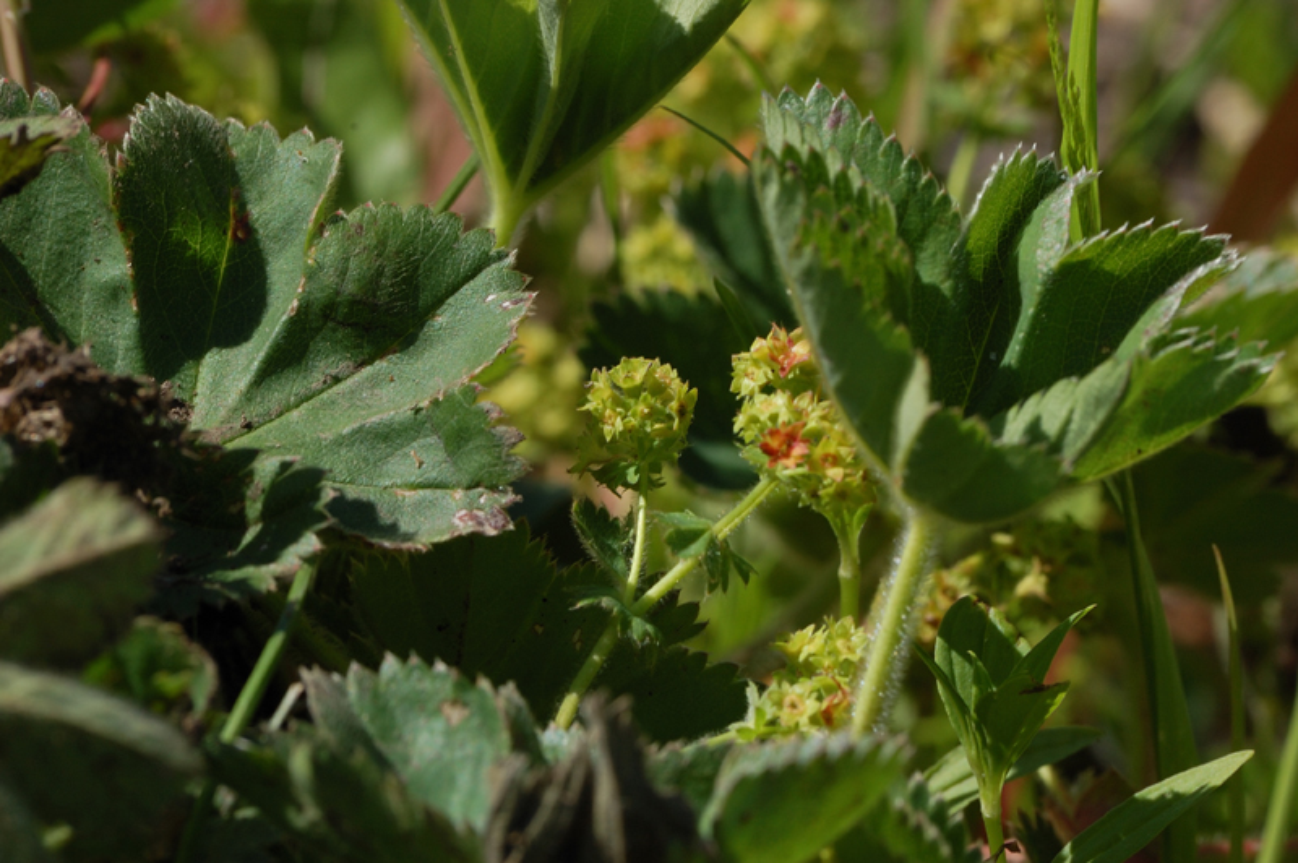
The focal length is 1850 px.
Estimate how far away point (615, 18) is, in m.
0.143
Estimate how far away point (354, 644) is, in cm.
13.5
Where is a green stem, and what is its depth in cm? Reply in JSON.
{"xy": [649, 599], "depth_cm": 13.0}
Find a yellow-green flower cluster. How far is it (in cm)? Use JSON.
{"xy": [797, 427], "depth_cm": 13.0}
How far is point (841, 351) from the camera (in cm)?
11.7
